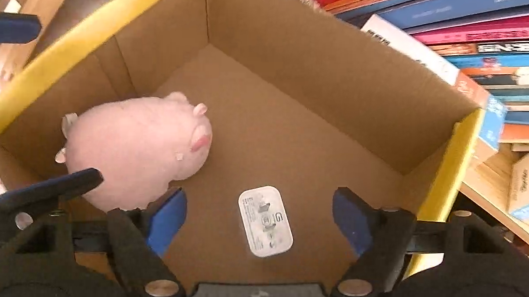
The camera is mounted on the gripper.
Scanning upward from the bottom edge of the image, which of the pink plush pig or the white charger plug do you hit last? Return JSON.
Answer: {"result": "the pink plush pig"}
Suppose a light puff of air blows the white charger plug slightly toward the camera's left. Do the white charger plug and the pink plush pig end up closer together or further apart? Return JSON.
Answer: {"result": "closer together"}
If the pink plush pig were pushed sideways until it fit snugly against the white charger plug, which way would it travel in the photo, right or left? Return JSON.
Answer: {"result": "right"}
